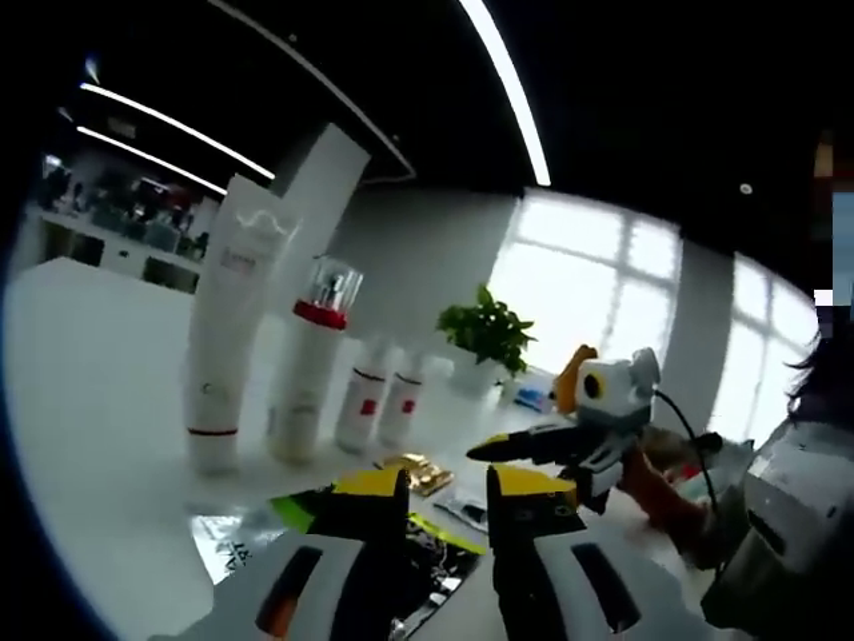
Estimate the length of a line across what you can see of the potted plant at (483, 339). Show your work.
Real size ≈ 31.5 cm
Opposite edges: (461, 306), (507, 373)
Size in pixels = √((507 − 461)² + (373 − 306)²) = 81 px
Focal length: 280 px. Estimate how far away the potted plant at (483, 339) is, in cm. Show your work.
Distance = focal length × real size ÷ size in pixels = 280 × 31.5 ÷ 81 = 108.9 cm
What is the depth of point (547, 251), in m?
2.514
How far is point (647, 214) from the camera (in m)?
2.089
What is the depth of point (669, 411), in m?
1.724
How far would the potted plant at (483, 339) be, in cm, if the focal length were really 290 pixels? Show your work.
Distance = focal length × real size ÷ size in pixels = 290 × 31.5 ÷ 81 = 112.8 cm
